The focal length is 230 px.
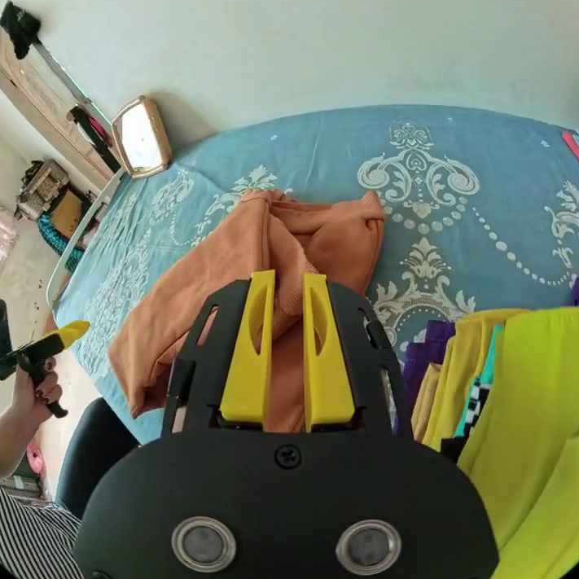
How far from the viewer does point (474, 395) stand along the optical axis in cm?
14.4

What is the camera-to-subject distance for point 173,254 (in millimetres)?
522

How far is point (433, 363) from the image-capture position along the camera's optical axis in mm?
222

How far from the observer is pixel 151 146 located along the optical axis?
2.507ft

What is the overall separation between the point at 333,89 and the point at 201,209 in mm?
517

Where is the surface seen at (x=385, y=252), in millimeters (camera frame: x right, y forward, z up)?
(144, 322, 54)

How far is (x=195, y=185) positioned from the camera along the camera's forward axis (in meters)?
0.628

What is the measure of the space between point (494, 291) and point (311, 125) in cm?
59.1

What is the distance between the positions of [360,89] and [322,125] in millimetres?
169

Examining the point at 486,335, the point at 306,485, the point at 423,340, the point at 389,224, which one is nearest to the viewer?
the point at 306,485

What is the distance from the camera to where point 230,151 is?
634 mm

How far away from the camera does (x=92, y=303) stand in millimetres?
608

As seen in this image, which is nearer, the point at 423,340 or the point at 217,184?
the point at 423,340

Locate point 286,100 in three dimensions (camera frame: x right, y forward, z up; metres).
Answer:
(-0.011, 0.575, 0.594)

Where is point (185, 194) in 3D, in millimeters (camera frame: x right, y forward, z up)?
(-327, 634, 294)

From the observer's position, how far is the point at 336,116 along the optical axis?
0.521 meters

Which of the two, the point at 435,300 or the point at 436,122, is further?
the point at 436,122

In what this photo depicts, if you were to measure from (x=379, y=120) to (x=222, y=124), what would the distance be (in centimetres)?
58.3

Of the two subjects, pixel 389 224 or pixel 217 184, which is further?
pixel 217 184

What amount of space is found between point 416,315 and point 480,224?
0.195 m

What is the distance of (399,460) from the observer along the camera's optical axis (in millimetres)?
44

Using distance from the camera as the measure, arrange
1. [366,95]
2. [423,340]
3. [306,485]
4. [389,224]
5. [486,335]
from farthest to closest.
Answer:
[366,95] > [389,224] > [423,340] > [486,335] > [306,485]

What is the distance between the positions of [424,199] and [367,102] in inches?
16.61
